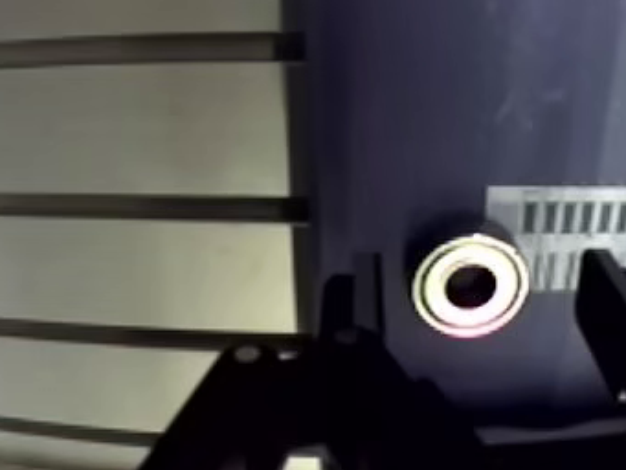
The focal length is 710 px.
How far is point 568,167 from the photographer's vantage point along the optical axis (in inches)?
7.64

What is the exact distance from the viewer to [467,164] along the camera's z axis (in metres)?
0.20

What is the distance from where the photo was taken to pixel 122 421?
257mm

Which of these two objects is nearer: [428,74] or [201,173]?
[428,74]

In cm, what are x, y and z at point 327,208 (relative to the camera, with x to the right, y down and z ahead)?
(0.4, -0.8, 20.3)

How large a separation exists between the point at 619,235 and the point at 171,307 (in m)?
0.15

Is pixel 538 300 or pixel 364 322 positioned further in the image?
pixel 538 300

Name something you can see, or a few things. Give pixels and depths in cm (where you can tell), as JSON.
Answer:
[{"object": "bearing", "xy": [470, 285], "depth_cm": 21.0}, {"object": "pale grey label", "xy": [579, 234]}, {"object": "dark tray", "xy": [540, 54], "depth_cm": 17.9}]

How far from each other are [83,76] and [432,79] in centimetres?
10.0

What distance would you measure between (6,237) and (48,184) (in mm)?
28

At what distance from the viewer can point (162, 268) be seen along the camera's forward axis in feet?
0.73

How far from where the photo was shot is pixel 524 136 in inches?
7.50

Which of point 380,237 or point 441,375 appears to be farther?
point 441,375

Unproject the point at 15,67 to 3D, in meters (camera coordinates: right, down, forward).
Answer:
(-0.091, -0.050, 0.196)

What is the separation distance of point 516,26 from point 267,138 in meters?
0.08

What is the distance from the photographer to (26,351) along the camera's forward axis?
0.24 m

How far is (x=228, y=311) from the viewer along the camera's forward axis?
230 mm

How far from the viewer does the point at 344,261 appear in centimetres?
21.1
